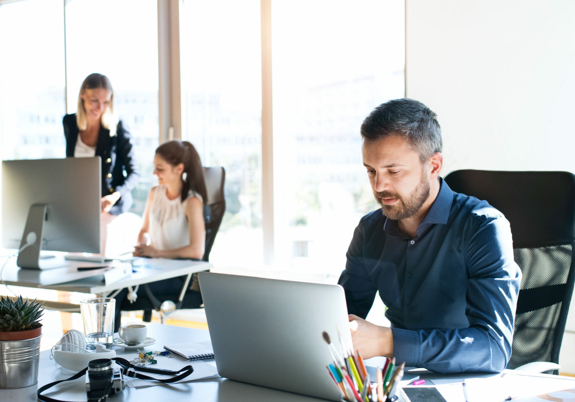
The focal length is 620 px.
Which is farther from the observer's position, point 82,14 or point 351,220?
point 82,14

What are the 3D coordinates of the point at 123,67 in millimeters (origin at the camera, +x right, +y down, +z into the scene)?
(-1319, -1074, 4922)

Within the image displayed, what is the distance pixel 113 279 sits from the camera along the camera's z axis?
259 centimetres

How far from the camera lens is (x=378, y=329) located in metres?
1.28

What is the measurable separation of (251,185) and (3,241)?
1.96 metres

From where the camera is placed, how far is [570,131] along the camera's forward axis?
11.0 ft

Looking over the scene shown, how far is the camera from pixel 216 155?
15.3 feet

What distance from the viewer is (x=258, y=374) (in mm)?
1204

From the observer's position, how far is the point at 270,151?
4342 millimetres

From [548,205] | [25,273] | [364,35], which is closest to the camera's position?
[548,205]

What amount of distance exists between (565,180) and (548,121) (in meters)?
1.78

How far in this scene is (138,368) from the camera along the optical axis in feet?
4.25

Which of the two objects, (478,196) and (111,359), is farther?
(478,196)

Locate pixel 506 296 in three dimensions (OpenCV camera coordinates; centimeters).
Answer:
(48, 21, 139)

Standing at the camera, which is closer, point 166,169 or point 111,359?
point 111,359

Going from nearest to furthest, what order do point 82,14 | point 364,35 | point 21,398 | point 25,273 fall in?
point 21,398
point 25,273
point 364,35
point 82,14

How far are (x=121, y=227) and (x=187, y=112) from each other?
109 centimetres

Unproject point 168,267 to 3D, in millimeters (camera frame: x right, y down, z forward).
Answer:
(-575, 322, 2952)

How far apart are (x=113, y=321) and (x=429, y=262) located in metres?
0.81

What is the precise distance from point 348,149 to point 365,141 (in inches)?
102

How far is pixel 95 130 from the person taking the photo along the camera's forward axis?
387cm

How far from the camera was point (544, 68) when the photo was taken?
3.40 m

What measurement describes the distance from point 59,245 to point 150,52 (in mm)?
2405
